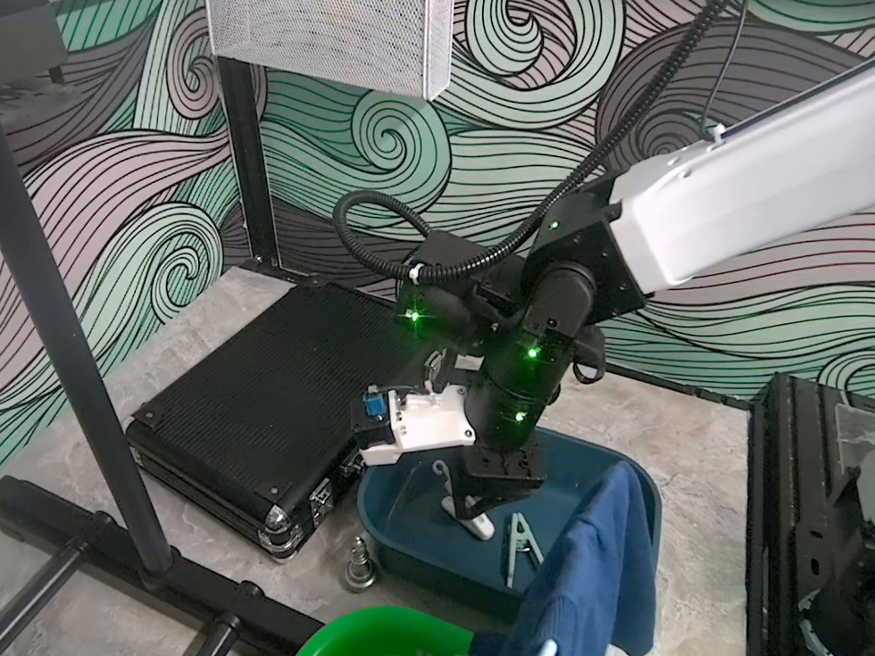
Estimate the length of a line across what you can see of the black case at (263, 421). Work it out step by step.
Real size: about 28.5 cm
Endpoints: (199, 504), (362, 294)
Size in pixels = sqrt((362 - 199)^2 + (504 - 294)^2) = 266 px
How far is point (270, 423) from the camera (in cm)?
57.0
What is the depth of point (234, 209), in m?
0.866
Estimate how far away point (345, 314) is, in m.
0.697
